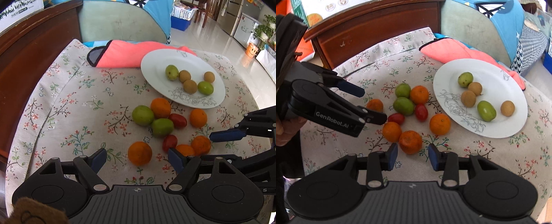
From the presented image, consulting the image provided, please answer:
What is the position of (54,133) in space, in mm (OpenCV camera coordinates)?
(-145, 26, 186)

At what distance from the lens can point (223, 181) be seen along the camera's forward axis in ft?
0.18

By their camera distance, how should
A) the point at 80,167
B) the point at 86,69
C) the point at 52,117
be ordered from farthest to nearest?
the point at 86,69, the point at 52,117, the point at 80,167

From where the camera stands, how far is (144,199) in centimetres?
5.1

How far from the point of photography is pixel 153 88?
0.25 metres

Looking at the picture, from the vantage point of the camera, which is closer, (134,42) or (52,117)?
(52,117)

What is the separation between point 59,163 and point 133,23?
44.2 cm

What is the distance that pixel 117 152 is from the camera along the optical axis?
0.18 metres

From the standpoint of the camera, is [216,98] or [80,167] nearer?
[80,167]

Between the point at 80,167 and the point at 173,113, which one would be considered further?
the point at 173,113

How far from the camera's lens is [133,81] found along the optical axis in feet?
0.85

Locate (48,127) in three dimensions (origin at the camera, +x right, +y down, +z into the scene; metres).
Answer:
(-0.163, 0.015, 0.192)

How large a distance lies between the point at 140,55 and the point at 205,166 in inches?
11.14

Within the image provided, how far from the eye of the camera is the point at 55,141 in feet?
0.59

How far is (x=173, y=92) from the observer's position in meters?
0.23

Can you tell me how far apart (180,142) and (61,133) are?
0.642 feet

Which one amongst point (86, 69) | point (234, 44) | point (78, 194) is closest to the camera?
point (78, 194)

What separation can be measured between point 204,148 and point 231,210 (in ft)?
0.45

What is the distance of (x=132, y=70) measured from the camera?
280mm

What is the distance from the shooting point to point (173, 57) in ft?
1.00

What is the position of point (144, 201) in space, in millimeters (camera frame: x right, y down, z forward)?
(3, 37, 49)

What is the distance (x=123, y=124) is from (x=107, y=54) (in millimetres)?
174

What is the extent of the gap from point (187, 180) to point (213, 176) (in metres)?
0.02
